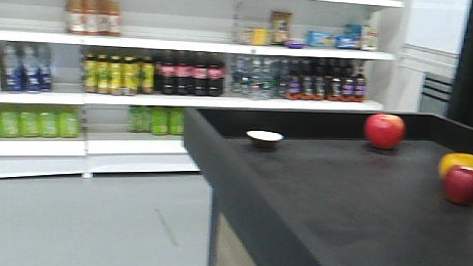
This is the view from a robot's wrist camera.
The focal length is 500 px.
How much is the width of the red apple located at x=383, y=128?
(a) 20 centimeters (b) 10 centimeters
b
